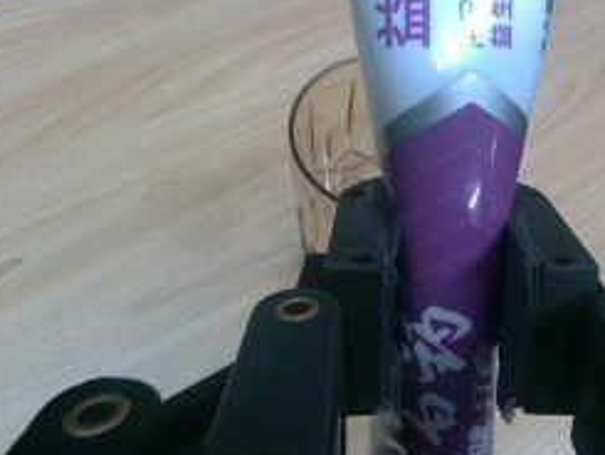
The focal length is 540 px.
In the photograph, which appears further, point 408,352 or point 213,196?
point 213,196

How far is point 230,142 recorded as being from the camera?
32.4 centimetres

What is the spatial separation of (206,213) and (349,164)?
0.083 m

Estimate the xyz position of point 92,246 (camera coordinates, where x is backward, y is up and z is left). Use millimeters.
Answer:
(-294, -9, 105)

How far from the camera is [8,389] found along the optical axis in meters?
0.262

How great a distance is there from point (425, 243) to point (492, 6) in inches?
1.50

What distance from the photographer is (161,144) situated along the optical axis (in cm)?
32.3

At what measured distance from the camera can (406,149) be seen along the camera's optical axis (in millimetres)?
84

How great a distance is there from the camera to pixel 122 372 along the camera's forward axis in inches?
10.36

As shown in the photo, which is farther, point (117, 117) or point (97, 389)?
point (117, 117)

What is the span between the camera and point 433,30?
0.077 metres

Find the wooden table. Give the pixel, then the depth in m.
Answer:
[50,159], 0.321 m

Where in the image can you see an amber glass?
[327, 154]

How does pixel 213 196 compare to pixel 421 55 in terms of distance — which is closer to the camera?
pixel 421 55

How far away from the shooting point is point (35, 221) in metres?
0.302

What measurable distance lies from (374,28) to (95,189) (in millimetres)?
261

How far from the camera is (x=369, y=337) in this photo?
79 mm

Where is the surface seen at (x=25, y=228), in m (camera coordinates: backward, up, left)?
(-0.300, 0.000, 0.140)

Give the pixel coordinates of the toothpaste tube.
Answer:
(453, 97)

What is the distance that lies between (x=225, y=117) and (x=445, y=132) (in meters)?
0.265
